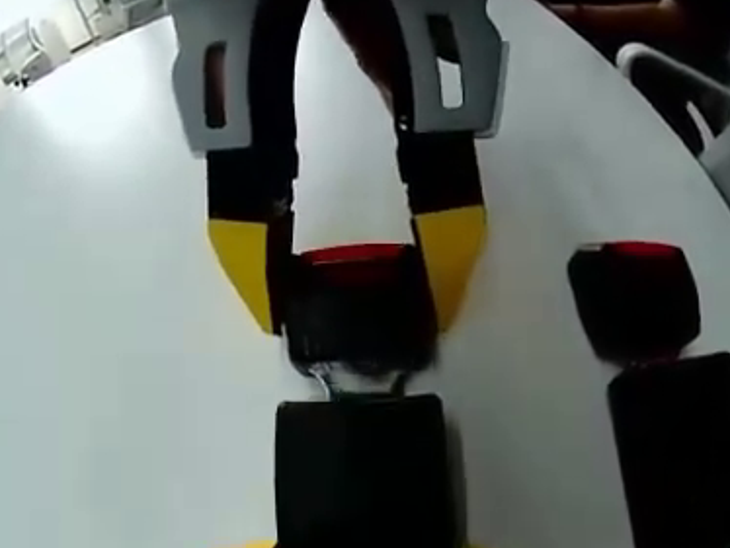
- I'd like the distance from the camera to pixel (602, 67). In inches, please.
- Around 11.1 in.
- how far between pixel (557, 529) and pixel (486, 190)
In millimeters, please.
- Around 151 mm.
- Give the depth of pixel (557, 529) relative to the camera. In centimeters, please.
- Around 10.6 cm.
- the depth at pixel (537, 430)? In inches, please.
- Around 5.0 in.
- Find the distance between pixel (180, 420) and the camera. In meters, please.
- Around 0.139 m.
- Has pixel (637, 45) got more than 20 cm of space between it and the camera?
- Yes.
